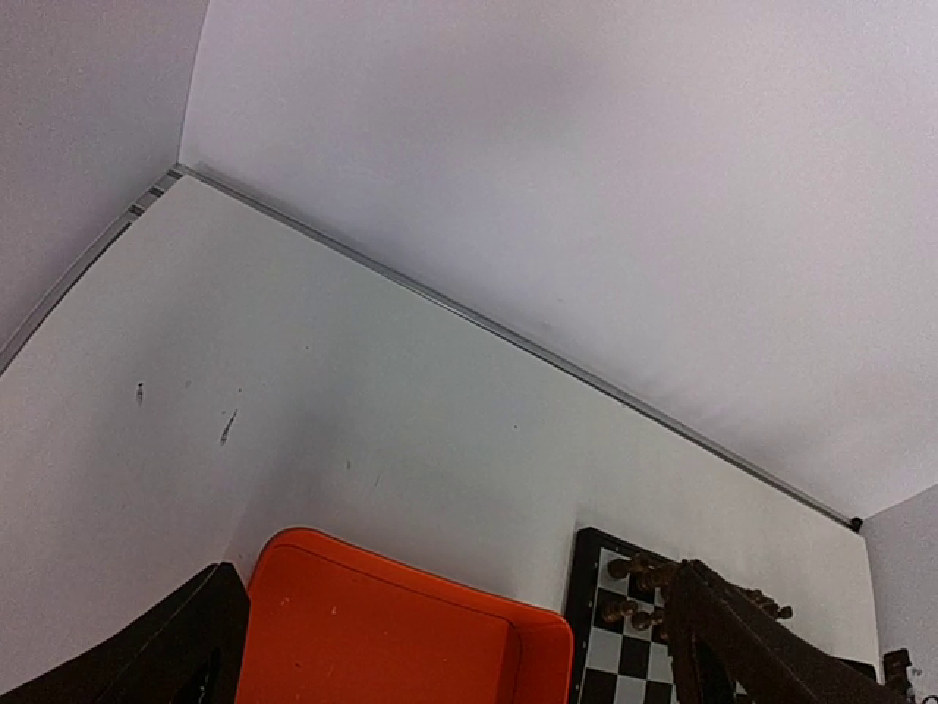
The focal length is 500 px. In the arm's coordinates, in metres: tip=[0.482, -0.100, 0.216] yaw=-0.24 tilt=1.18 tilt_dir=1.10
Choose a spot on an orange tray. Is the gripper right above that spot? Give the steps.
Orange tray: at (353, 627)
Going straight down, the gripper lands at: (273, 640)
Error right in the picture ≈ 0.047 m
Error up in the picture ≈ 0.016 m
Picture right, in the arm's axes = (cos(yaw), sin(yaw)) = (cos(-0.24), sin(-0.24)) = (0.971, -0.238)
Picture up, in the arm's axes = (-sin(yaw), cos(yaw)) = (0.238, 0.971)
Move = error right × picture right + error up × picture up = 0.047 × (0.971, -0.238) + 0.016 × (0.238, 0.971) = (0.049, 0.004) m
New position = tip + move = (0.482, -0.100) + (0.049, 0.004) = (0.531, -0.096) m
Distance to move = √(0.049² + 0.004²) = 0.049 m
Lined up (within 0.02 m)? 0.049 ≥ 0.02, so no
